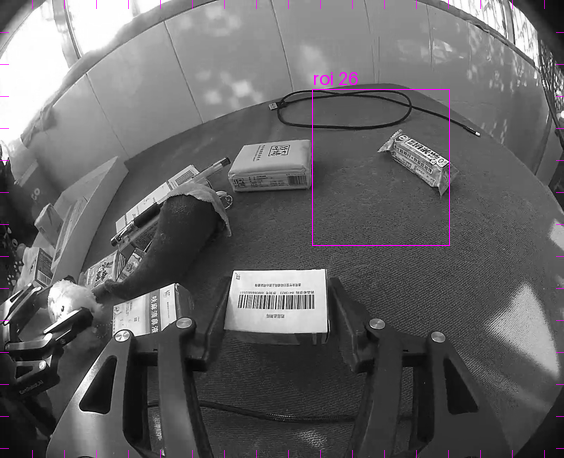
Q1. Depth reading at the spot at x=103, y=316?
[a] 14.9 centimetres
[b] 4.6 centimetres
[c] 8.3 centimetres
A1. a

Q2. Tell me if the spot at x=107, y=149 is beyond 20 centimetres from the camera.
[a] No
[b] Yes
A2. b

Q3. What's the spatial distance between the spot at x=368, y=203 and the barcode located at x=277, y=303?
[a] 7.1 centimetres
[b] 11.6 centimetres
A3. b

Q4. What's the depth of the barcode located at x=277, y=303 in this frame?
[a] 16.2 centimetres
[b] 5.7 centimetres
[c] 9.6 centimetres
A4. c

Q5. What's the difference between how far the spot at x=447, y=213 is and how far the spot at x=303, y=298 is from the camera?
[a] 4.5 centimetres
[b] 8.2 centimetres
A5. a

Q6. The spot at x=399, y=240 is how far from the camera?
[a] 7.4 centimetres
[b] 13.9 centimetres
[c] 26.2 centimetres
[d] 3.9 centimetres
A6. b

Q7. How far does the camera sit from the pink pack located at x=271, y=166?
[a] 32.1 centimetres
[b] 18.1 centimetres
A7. b

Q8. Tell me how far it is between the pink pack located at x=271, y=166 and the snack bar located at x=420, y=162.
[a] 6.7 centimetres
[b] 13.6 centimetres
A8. b

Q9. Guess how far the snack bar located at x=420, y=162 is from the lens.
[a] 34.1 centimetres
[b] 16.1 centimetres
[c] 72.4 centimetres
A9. b

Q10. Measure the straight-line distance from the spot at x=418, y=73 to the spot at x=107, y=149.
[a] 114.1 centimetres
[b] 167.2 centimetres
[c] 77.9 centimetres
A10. c

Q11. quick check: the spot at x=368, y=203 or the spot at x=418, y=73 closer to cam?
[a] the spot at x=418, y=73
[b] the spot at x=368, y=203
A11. b

